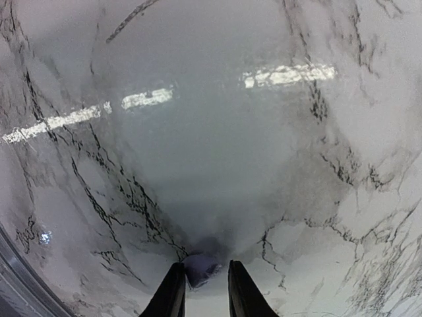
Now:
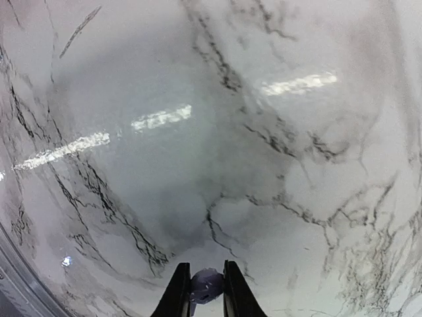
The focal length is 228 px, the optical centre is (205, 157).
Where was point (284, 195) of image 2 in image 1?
[335, 218]
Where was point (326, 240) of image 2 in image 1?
[355, 254]
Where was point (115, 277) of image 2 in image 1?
[143, 290]
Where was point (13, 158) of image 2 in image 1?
[24, 162]
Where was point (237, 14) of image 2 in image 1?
[336, 38]
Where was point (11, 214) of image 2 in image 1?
[17, 223]
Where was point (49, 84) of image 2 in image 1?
[87, 76]
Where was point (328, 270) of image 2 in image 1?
[347, 279]
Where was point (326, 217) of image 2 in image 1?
[361, 236]
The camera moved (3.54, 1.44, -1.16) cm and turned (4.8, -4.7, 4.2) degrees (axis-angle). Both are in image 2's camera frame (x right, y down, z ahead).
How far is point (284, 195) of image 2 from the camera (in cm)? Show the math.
In image 1: (335, 218)
Lens distortion: too large to triangulate
Depth by eye ≈ 9.6 cm
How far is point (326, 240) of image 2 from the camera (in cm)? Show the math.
In image 1: (355, 254)
Lens distortion: too large to triangulate
Depth by eye ≈ 10.4 cm
